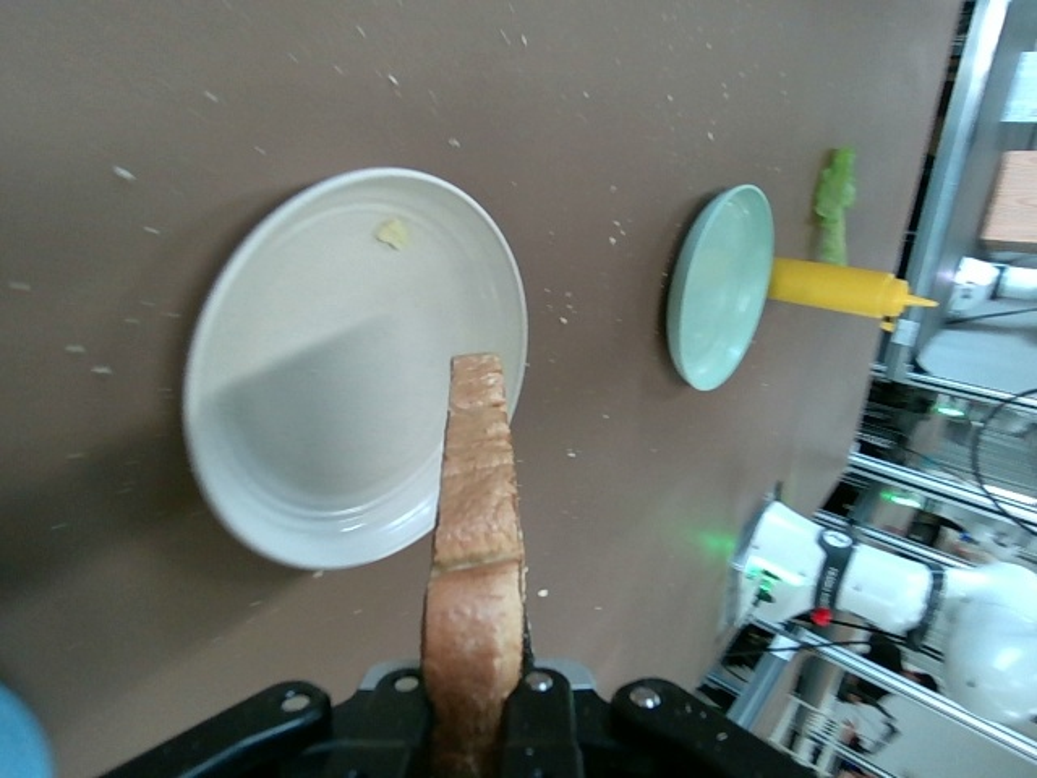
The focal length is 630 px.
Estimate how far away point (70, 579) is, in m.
0.244
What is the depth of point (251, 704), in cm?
10.9
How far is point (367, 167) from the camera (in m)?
0.295
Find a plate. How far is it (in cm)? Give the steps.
Position in the image: (379, 274)
Opposite edges: (234, 533), (467, 194)
Size in the image = √((467 - 234)² + (533 - 194)²) = 411 px
True size ≈ 19.4 cm
Distance from the camera = focal length × true size / size in the image = 630 × 19.4 / 411 = 29.7 cm
